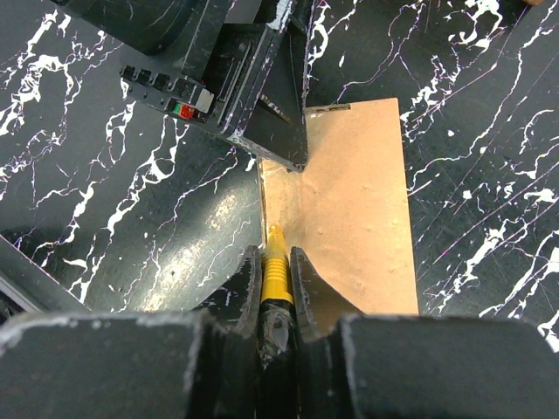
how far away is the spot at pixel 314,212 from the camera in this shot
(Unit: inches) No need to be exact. 9
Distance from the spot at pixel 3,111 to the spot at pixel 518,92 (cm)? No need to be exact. 43
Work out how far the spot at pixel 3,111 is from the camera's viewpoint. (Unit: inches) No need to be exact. 12
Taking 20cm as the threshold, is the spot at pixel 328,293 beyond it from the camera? nope
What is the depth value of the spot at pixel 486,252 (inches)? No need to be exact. 10
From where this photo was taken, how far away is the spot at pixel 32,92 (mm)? 303
